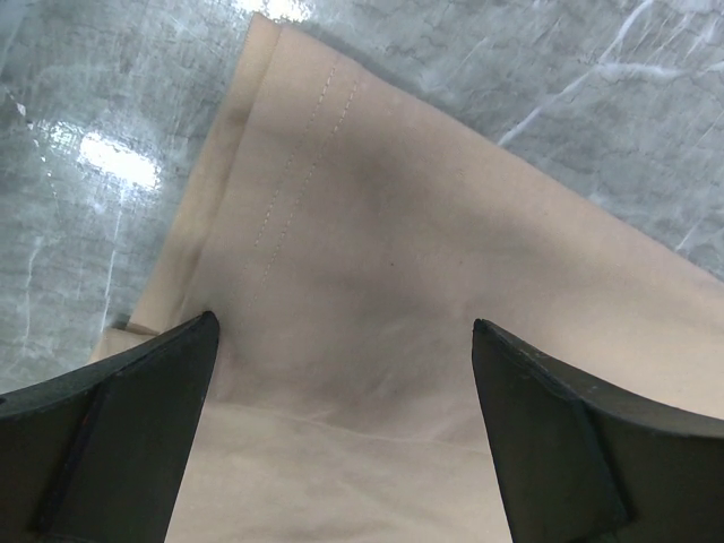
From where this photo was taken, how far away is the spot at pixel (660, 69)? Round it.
That's 14 cm.
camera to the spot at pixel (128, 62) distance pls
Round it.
Maybe 12 cm.
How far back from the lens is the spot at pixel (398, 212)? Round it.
Depth: 15 cm.
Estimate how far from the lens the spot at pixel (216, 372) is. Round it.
Roughly 16 cm from the viewpoint.
